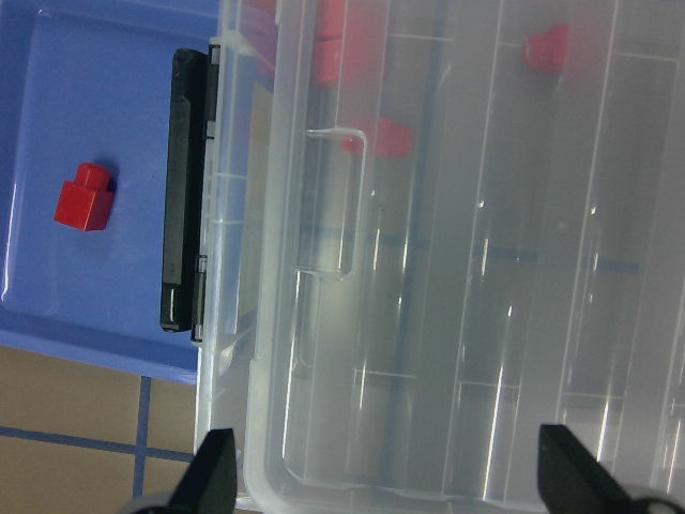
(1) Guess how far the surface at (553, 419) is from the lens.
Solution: The image puts the surface at (553, 419) at a depth of 275 mm.
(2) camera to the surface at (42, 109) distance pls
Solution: The distance from the camera to the surface at (42, 109) is 458 mm.
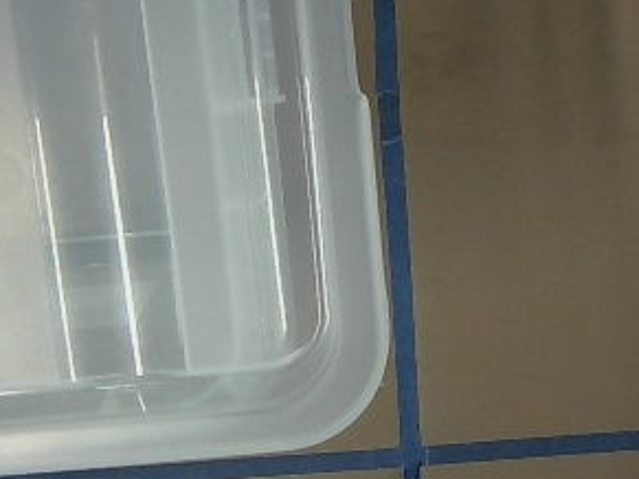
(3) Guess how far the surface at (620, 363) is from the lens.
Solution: The image puts the surface at (620, 363) at a depth of 488 mm.
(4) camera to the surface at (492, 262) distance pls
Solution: The distance from the camera to the surface at (492, 262) is 483 mm.
